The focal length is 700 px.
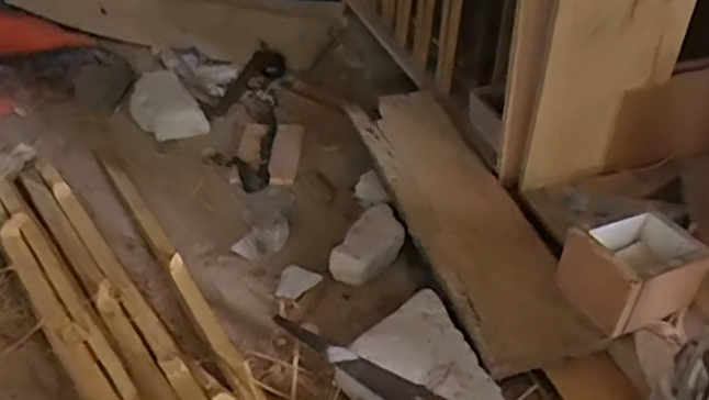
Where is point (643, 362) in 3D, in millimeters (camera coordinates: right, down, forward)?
(394, 220, 955)

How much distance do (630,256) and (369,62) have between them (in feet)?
2.63

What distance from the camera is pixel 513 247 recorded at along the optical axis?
1.04 meters

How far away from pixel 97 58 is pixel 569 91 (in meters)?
1.08

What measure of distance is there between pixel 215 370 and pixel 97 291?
24.6 centimetres

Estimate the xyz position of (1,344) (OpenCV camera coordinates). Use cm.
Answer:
(-52.5, 21.5, 104.5)

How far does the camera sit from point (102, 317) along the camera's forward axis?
1051 millimetres

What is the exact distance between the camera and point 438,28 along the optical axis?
142.1 centimetres

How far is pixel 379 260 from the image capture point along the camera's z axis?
1.11 metres

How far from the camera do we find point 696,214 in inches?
46.10

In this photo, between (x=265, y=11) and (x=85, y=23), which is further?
(x=85, y=23)

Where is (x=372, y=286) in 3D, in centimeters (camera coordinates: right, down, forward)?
(2.9, 13.6, 110.7)

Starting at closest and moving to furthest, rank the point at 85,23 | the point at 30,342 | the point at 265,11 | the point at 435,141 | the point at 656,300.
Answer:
1. the point at 656,300
2. the point at 30,342
3. the point at 435,141
4. the point at 265,11
5. the point at 85,23

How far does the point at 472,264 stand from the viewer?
102.0cm

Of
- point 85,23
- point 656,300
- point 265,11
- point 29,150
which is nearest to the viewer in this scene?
point 656,300

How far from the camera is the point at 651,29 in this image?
3.452 ft

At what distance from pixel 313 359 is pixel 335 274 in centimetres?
19.1

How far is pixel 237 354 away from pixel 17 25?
3.911ft

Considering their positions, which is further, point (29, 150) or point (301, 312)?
point (29, 150)

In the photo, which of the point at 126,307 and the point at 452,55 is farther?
the point at 452,55

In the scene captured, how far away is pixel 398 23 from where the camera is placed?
5.171 feet

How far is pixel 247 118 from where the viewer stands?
1.53m

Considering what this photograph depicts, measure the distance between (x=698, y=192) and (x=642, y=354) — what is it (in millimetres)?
330
